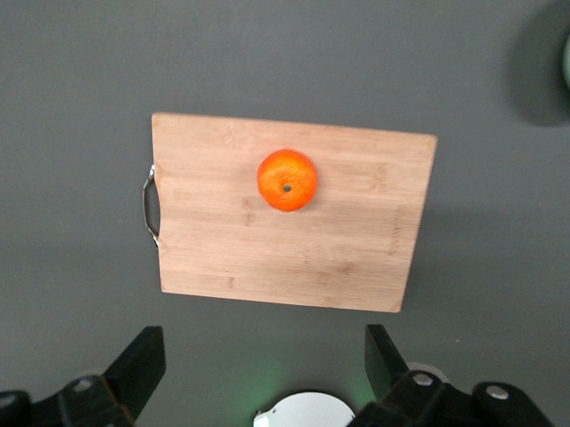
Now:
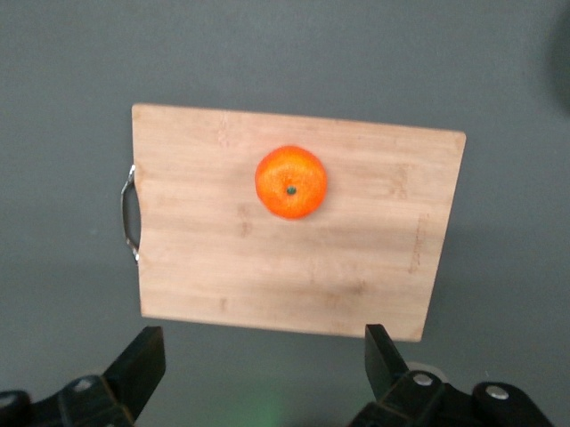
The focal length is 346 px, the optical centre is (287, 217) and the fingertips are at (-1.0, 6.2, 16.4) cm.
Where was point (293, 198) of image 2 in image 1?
[289, 195]
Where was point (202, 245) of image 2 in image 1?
[213, 232]
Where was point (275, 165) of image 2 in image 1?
[273, 167]
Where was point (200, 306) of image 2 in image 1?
[212, 283]
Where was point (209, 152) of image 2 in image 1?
[218, 154]
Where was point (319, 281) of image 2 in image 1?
[312, 262]
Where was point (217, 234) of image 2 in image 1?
[225, 223]
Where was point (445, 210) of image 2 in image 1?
[419, 201]
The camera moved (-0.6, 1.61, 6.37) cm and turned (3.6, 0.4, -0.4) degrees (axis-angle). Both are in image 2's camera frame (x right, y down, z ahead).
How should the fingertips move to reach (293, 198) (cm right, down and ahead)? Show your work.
Same point in image 1: (289, 195)
Lens distortion: small
Corrected for the turn = (289, 195) rotated by (-3.6, -0.4, 0.4) degrees = (287, 217)
Parallax in y = 217 − 198 = 19 px
Pixels from centre = 217 − 217 = 0 px
Depth = (focal length × move down − pixels from centre × move ahead) / parallax = (346 × 1.61 − 0 × 6.37) / 19 = (557.06 − 0) / 19 = 557.06 / 19 = 29.3 cm
Right of the camera = (x − centre x) × depth / focal length = (293 − 287) × 29.3 / 346 = 0.5 cm
Down from the camera = (y − centre y) × depth / focal length = (198 − 217) × 29.3 / 346 = -1.6 cm
From the fingertips = (right, down, depth) − fingertips = (0.5, -1.6, 29.3) − (-1.0, 6.2, 16.4) = (1.5, -7.8, 12.9) cm
Between the fingers? no
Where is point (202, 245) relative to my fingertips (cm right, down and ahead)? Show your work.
Same point in image 1: (213, 232)
Lens distortion: small
Corrected for the turn = (213, 232) rotated by (-3.6, -0.4, 0.4) degrees = (210, 253)
Parallax in x = 210 − 202 = 8 px, too small to triangulate
Depth ≈ 37.7 cm
Right of the camera = (x − centre x) × depth / focal length = (202 − 287) × 37.7 / 346 = -9.3 cm
Down from the camera = (y − centre y) × depth / focal length = (245 − 217) × 37.7 / 346 = 3.1 cm
From the fingertips = (right, down, depth) − fingertips = (-9.3, 3.1, 37.7) − (-1.0, 6.2, 16.4) = (-8.3, -3.1, 21.3) cm
Between the fingers? no
